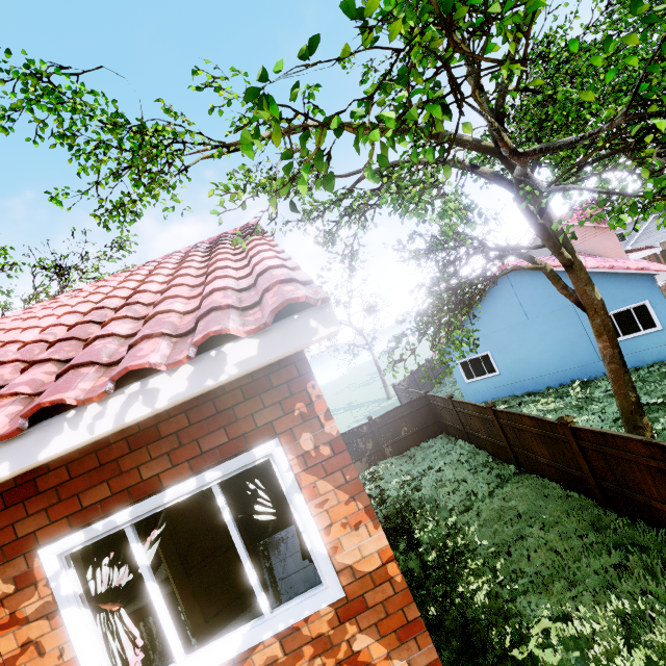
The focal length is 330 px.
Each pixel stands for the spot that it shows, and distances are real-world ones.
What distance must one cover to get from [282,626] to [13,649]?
2.03 metres

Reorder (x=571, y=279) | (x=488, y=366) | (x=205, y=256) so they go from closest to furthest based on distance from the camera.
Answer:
(x=205, y=256)
(x=571, y=279)
(x=488, y=366)

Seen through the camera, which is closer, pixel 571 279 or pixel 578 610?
pixel 578 610

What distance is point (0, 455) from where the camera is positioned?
209 cm

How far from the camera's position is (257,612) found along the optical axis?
4.16m

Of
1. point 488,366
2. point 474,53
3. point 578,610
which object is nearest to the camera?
point 474,53

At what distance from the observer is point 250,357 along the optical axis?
7.51 ft

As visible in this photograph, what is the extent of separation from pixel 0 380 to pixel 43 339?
883 millimetres

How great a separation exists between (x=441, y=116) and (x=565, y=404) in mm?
17161

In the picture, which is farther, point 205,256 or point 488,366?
point 488,366

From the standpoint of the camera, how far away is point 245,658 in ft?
8.73

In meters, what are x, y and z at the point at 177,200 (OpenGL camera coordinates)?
(-2.94, 2.51, -6.30)

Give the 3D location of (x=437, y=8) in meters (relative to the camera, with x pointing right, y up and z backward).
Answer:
(0.66, 2.05, -2.10)

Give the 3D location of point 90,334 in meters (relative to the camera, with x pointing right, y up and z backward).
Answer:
(-2.57, -0.02, -3.52)

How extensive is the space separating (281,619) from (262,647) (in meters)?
0.26

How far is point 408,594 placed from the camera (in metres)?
2.82

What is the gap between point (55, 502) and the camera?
266 centimetres

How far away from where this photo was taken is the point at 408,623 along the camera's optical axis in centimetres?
279

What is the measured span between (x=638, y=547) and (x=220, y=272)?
9.63m

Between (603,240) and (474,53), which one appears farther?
(603,240)

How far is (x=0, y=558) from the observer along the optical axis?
2582 mm

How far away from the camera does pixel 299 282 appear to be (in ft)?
9.04

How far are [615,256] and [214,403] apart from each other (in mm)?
36598
